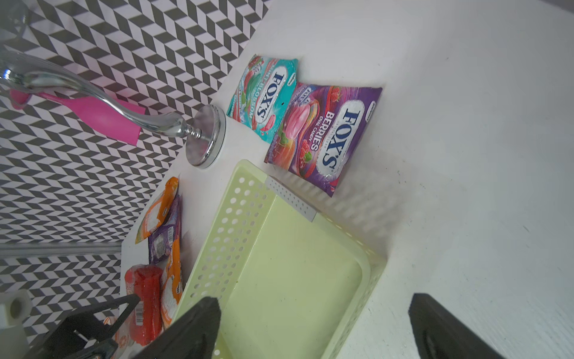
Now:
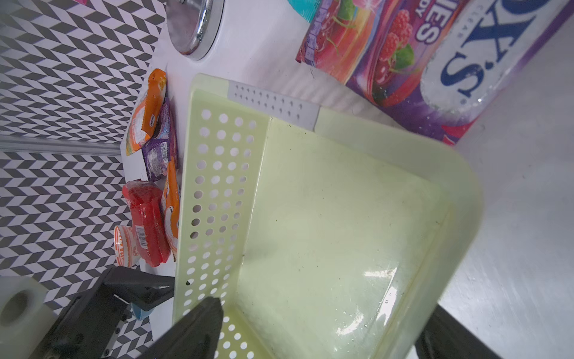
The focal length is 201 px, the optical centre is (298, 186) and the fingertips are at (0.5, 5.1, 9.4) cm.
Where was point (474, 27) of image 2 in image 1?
[329, 144]
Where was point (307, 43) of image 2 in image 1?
[268, 154]
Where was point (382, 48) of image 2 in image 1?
[300, 153]
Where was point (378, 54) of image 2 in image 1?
[299, 156]
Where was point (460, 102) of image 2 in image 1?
[331, 171]
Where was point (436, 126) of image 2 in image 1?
[326, 183]
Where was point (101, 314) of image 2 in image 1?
out of view
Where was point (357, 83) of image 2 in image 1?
[292, 169]
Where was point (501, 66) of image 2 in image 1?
[341, 156]
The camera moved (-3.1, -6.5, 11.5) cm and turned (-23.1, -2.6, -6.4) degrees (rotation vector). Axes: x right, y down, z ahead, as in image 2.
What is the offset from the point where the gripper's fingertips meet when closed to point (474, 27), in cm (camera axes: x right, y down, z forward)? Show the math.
In image 1: (329, 144)
Lens distortion: small
Without the rotation = (329, 144) rotated by (23.1, 2.6, 6.4) degrees = (356, 51)
Parallax in x = 356 - 474 = -118 px
Pixels from centre = 356 - 298 = 58 px
Depth = (focal length · move right - pixels from centre · move ahead) / parallax = (201 · (-3.1) - 58 · 11.5) / (-118) = (-623.1 - 667) / (-118) = -1290.1 / (-118) = 10.9 cm
Right of the camera ≈ 9.6 cm
Down from the camera ≈ -8.2 cm
Offset = (right, down, depth) - fingertips = (9.6, -8.2, 10.9) - (0.5, 5.1, 9.4) = (9.1, -13.3, 1.5) cm
Between the fingers? no
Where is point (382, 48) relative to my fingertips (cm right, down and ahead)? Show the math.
In image 1: (300, 153)
Lens distortion: small
Without the rotation = (300, 153) rotated by (23.1, 2.6, 6.4) degrees = (320, 59)
Parallax in x = 320 - 382 = -62 px
Pixels from centre = 320 - 298 = 22 px
Depth = (focal length · move right - pixels from centre · move ahead) / parallax = (201 · (-3.1) - 22 · 11.5) / (-62) = (-623.1 - 253) / (-62) = -876.1 / (-62) = 14.1 cm
Right of the camera ≈ 5.9 cm
Down from the camera ≈ -9.1 cm
Offset = (right, down, depth) - fingertips = (5.9, -9.1, 14.1) - (0.5, 5.1, 9.4) = (5.4, -14.2, 4.7) cm
Between the fingers? no
